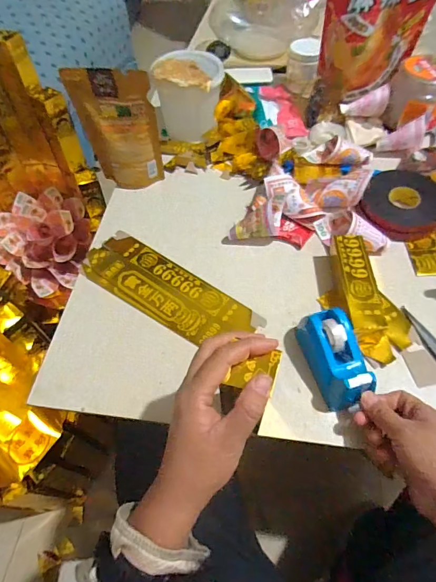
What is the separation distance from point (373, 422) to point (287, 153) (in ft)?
1.577

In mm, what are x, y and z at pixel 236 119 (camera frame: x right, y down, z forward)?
(35, -327, 703)

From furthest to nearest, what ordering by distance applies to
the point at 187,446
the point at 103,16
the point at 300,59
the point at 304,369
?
the point at 103,16 → the point at 300,59 → the point at 304,369 → the point at 187,446

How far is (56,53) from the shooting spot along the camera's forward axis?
1.106m

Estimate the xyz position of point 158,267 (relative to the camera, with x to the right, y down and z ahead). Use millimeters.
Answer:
(-88, -36, 546)

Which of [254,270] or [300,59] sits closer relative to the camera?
[254,270]

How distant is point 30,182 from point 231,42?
0.558m

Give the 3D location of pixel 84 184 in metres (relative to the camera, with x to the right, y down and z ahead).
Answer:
(-0.273, -0.218, 0.750)

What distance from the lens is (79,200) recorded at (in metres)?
0.837

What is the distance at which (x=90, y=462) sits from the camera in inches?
34.67

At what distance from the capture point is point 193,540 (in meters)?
0.317

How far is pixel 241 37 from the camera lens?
0.830 metres

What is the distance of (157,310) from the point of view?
505 mm

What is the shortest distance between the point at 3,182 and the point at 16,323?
0.391 m

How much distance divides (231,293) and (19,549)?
778 millimetres

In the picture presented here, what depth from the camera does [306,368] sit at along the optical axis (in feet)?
1.504

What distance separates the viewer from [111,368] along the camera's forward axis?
468 millimetres

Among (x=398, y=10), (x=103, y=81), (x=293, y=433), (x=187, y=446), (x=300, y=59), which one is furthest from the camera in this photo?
(x=300, y=59)

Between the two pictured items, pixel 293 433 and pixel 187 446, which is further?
pixel 293 433

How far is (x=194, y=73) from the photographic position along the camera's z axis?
2.008 ft

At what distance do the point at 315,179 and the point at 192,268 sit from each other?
0.249 metres

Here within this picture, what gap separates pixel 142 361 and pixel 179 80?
1.496 ft
